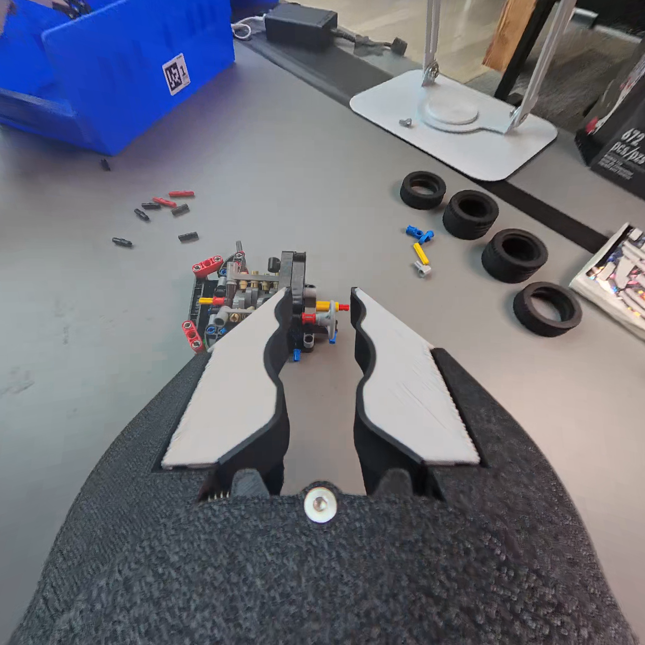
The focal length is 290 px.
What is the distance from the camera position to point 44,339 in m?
0.213

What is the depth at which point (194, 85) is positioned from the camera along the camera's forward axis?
378mm

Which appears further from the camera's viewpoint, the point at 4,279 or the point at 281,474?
the point at 4,279

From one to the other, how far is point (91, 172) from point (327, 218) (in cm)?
25.7

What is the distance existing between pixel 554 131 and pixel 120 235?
0.502 metres

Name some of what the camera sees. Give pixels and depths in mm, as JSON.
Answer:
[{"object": "dark box", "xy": [626, 140], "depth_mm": 283}, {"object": "half-built brick model", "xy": [248, 296], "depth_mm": 194}]

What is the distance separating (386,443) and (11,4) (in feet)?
1.531

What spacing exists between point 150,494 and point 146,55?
1.406 feet

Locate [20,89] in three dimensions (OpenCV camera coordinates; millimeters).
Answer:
(-379, -294, 360)

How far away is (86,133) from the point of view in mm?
280

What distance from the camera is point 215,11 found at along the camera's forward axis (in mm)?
362

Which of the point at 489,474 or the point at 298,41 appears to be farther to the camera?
the point at 298,41

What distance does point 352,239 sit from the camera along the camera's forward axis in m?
0.264

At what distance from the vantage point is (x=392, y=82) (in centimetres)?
40.1

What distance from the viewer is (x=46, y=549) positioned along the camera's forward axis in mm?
155

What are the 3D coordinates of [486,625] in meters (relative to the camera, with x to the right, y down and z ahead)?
(0.022, 0.041, 0.040)

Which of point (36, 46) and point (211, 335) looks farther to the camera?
point (36, 46)

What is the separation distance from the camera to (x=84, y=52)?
0.248 metres
